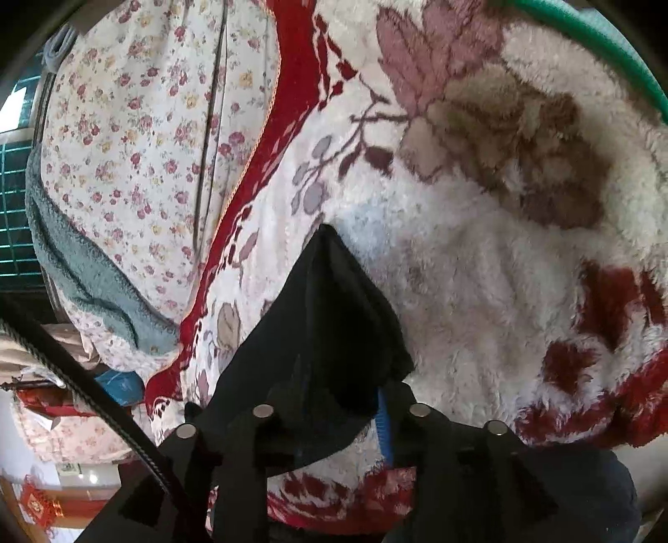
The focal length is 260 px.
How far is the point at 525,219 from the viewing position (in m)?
0.088

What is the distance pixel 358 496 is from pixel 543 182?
0.742 ft

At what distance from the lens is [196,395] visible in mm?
448

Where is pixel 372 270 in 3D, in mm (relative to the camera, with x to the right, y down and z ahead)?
(20, -15, 147)

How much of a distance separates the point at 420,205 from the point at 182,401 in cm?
87.3

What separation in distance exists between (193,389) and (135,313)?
28.5 centimetres

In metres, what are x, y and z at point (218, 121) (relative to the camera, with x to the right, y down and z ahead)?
(-0.177, -0.261, 0.289)

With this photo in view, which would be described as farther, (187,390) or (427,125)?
(187,390)

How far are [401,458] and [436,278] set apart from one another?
8.4 cm

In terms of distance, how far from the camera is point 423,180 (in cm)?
12.7

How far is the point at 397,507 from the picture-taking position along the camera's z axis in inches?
5.06

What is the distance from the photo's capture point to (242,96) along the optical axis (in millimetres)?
270

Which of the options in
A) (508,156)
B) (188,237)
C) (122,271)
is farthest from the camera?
(122,271)

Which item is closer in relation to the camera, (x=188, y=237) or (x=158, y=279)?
(x=188, y=237)

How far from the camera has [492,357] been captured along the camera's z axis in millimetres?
93

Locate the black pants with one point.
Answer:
[321,317]

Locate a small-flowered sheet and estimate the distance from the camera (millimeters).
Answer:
(138,146), 306 millimeters

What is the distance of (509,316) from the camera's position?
0.091 meters

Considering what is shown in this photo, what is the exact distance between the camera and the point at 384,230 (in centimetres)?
14.3
